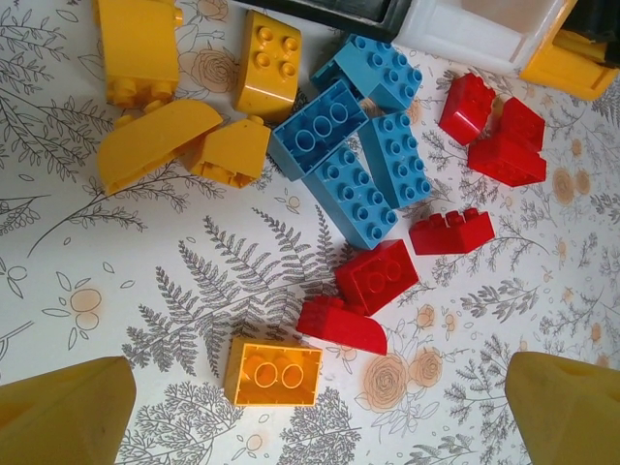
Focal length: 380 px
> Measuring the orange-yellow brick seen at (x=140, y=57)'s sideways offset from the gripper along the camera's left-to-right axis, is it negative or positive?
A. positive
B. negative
B.
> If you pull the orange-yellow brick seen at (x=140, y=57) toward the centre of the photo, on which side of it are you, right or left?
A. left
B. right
B.
